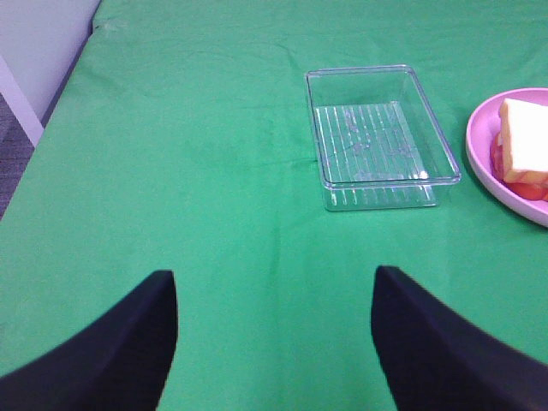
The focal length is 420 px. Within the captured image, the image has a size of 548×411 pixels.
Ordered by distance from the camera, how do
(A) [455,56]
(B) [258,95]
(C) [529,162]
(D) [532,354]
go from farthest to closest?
(A) [455,56], (B) [258,95], (C) [529,162], (D) [532,354]

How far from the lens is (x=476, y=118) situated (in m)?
0.50

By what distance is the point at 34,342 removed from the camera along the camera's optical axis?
35.9 centimetres

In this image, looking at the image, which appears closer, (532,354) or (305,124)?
(532,354)

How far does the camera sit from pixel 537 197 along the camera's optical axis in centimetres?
44.1

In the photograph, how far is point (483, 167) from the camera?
0.45 meters

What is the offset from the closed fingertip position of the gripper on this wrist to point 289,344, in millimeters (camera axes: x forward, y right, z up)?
(235, 15, -101)

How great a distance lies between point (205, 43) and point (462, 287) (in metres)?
0.50

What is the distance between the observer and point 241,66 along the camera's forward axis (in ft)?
2.02

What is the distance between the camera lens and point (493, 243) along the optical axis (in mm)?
417

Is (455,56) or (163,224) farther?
(455,56)

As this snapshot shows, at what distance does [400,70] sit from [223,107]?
0.23m

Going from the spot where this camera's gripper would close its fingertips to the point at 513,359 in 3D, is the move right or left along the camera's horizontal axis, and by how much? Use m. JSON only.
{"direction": "right", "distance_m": 0.042}

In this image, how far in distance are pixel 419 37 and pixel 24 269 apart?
61.5cm

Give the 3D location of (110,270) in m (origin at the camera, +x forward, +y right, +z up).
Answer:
(0.402, -0.154, -0.079)

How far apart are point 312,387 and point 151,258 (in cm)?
18.8

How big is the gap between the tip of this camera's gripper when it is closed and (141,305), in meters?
0.04

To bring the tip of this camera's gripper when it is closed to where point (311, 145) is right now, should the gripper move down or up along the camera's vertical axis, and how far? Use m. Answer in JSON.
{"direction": "up", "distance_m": 0.082}

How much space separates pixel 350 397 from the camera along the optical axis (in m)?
0.33

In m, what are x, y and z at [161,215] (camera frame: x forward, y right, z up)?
(0.443, -0.116, -0.030)

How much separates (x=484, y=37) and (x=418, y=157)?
30.4 centimetres

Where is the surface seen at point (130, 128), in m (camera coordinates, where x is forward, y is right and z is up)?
(0.532, -0.178, 0.073)

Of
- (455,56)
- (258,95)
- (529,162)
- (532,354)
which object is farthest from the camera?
(455,56)

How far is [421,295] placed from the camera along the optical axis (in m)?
0.10

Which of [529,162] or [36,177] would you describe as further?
[36,177]

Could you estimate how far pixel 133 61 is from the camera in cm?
62.9

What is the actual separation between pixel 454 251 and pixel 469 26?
436 millimetres
